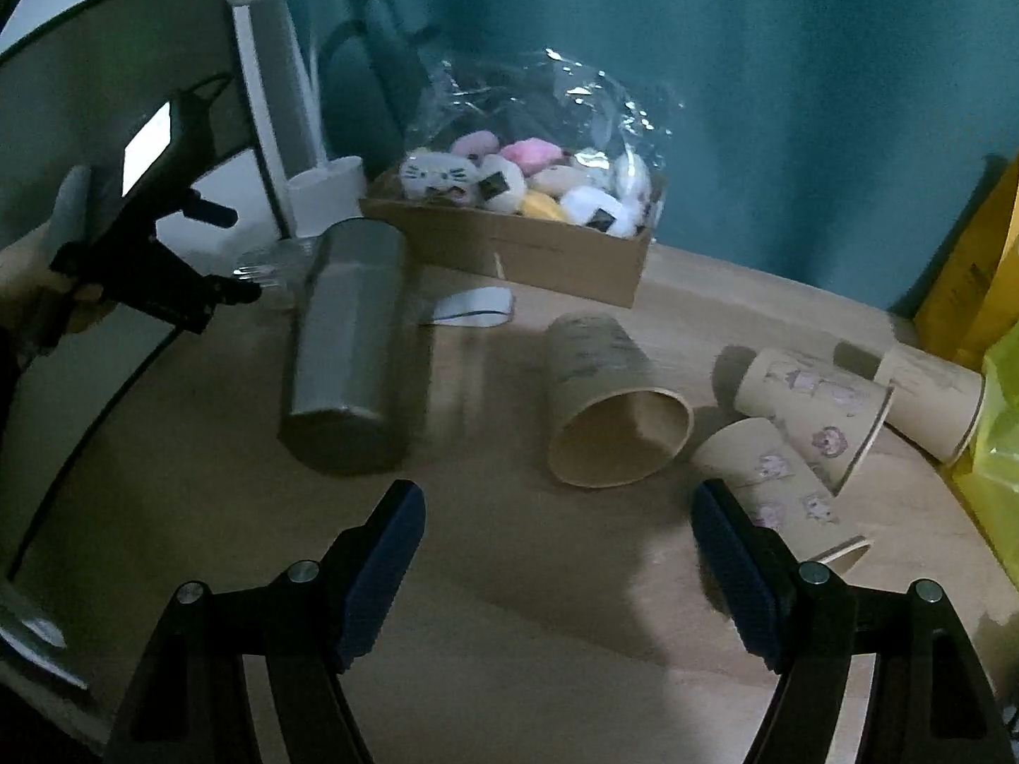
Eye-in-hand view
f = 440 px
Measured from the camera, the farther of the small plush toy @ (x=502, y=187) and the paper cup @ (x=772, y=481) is the small plush toy.
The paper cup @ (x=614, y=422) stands seven centimetres high.
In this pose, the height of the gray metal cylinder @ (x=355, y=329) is nine centimetres.
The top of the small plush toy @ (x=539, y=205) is seven centimetres above the work surface.
